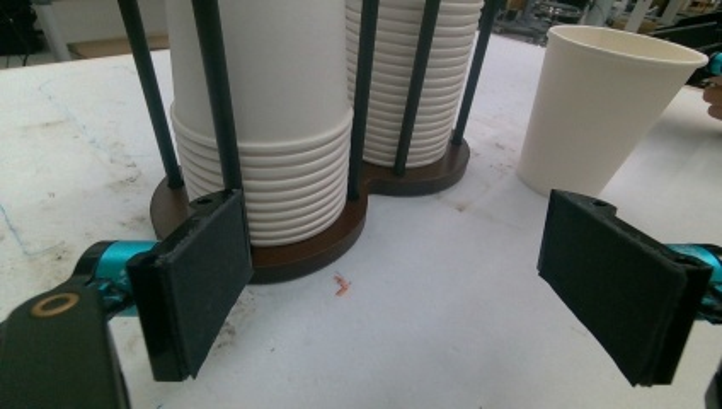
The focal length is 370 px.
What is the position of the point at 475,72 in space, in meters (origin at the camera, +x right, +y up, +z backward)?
(0.072, 0.083, -0.230)

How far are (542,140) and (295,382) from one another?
0.647 feet

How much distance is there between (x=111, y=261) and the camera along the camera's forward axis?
75 millimetres

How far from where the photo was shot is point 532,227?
21.2 centimetres

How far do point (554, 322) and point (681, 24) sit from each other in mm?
376

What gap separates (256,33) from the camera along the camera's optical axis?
11.5cm

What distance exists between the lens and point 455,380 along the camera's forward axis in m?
0.133

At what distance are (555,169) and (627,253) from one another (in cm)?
17.1

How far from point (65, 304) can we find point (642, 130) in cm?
25.8

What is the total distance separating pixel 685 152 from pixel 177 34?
0.400m

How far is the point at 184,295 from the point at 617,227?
9.0 cm

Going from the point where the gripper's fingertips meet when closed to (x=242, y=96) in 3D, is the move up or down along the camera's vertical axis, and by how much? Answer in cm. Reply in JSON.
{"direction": "up", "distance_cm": 4.4}

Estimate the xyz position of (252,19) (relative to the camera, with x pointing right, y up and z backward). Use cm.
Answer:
(-3.3, 5.7, -11.3)

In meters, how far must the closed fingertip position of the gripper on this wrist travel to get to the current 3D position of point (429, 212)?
0.104

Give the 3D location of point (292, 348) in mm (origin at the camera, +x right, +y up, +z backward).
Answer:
(-26, -53, -137)

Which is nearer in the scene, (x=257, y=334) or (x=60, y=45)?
(x=257, y=334)

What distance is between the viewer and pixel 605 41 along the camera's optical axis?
232mm

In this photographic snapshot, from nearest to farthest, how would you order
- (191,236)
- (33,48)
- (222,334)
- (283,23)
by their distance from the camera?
(191,236) < (283,23) < (222,334) < (33,48)

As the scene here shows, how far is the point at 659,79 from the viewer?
180 millimetres

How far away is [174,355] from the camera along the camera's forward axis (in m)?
0.068

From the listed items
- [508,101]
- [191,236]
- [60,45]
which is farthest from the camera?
[60,45]

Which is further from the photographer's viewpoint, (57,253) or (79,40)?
(79,40)

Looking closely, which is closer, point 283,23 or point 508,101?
point 283,23

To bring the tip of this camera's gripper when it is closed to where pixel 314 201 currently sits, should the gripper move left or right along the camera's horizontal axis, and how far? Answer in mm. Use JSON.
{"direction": "left", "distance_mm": 30}

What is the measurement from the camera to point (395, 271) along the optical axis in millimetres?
173

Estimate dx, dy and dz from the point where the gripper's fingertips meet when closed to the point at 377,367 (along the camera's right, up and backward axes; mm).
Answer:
(-4, -52, -21)

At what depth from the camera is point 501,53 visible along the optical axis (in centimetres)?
54.5
